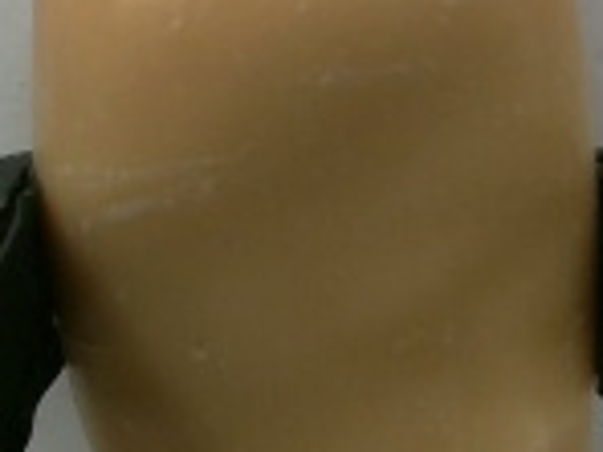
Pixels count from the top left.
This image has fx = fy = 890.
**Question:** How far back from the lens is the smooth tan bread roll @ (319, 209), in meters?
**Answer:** 0.079 meters

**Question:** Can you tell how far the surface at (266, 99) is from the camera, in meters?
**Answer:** 0.076 meters

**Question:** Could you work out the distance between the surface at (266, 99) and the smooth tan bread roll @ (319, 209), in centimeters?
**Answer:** 1.1 centimeters

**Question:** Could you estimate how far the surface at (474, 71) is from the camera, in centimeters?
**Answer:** 7.8 centimeters

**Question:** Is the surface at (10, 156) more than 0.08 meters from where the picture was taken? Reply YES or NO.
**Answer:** YES

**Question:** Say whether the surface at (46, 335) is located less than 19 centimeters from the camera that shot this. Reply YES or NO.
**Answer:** YES

